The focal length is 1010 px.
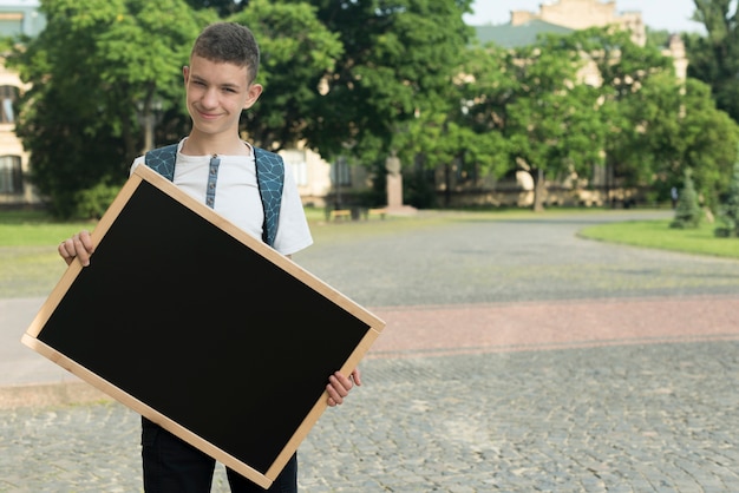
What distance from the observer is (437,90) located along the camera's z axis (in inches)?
1528

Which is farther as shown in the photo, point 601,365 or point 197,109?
point 601,365

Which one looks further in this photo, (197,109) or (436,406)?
(436,406)

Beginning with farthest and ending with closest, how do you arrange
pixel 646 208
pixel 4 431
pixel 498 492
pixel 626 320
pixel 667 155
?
pixel 646 208 → pixel 667 155 → pixel 626 320 → pixel 4 431 → pixel 498 492

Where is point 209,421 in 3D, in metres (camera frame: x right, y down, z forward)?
(-0.43, 0.47, 2.70)

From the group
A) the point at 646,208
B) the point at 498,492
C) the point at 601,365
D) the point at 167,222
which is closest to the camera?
the point at 167,222

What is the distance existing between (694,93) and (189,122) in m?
27.3

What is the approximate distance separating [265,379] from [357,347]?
0.27m

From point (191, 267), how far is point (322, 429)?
13.2 feet

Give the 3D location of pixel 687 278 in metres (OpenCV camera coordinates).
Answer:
(5.21, 0.53, 16.50)

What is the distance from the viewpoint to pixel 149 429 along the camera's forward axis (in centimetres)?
276

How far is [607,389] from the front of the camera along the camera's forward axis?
7.60m

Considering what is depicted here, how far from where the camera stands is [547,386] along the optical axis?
7.80 m

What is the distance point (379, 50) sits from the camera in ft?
120

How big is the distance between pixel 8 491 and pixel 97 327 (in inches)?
113

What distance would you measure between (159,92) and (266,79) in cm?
382

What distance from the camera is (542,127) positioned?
5600cm

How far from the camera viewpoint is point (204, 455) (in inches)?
110

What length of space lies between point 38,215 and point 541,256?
36.3 metres

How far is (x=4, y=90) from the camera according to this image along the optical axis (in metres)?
62.2

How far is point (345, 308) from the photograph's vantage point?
2.62m

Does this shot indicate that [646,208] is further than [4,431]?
Yes

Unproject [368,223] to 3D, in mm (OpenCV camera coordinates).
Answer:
(-24, -931, 40719)
